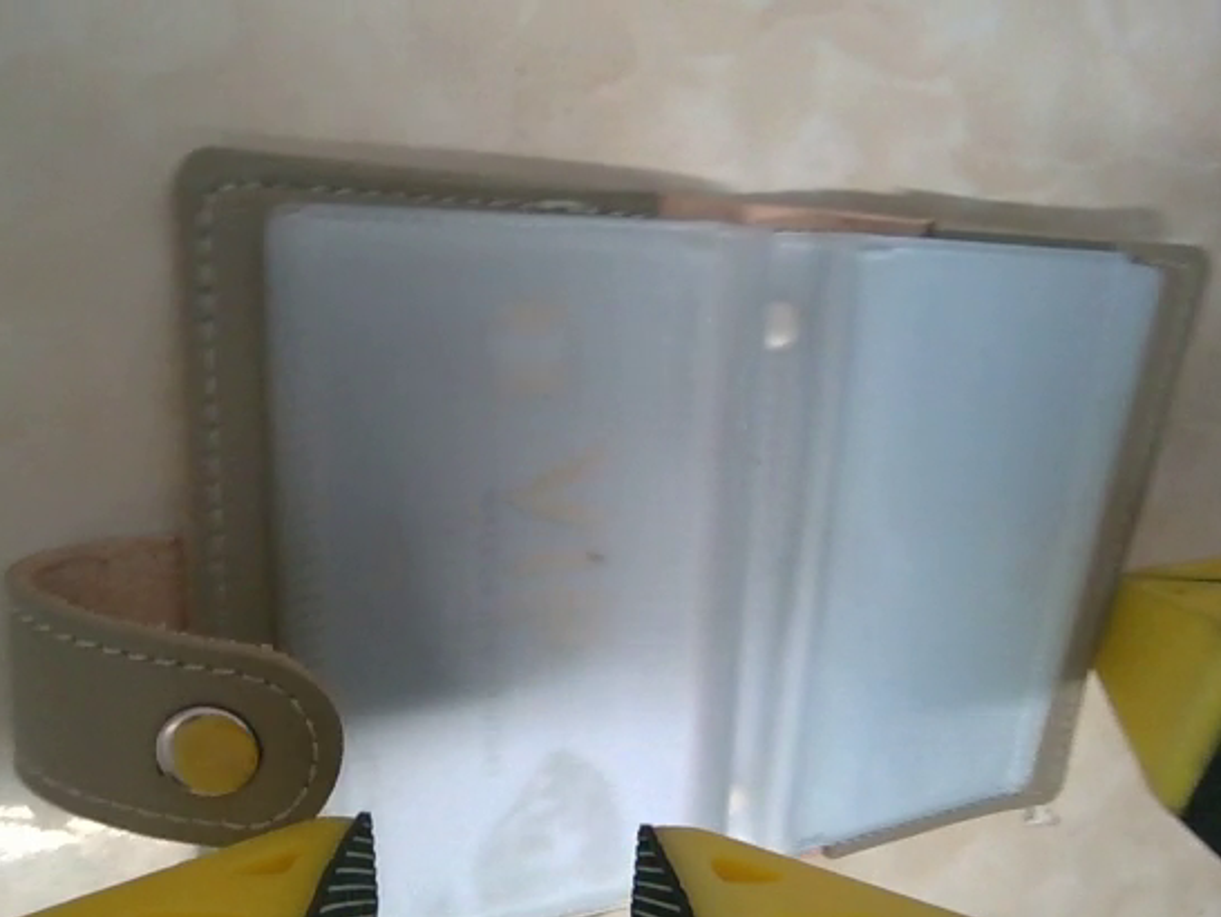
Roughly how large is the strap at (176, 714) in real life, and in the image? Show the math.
True size ≈ 3.4 cm
Edge pixels: (171, 538), (180, 840)
Size in the image = √((180 − 171)² + (840 − 538)²) = 302 px
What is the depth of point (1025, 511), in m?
0.153
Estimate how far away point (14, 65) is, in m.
0.086
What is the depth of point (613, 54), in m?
0.108
